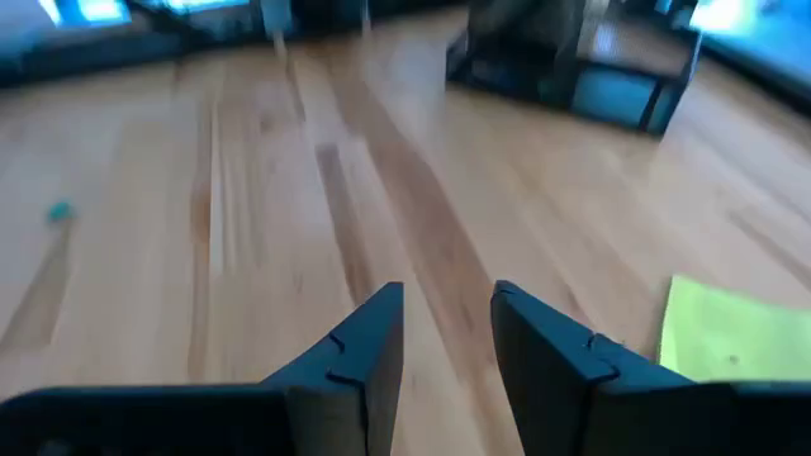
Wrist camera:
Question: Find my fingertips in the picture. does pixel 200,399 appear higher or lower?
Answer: lower

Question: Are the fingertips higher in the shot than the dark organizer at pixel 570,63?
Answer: no

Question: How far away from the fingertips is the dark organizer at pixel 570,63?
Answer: ~0.340 metres

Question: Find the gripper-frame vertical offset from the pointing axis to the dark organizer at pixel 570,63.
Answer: up 0.065 metres

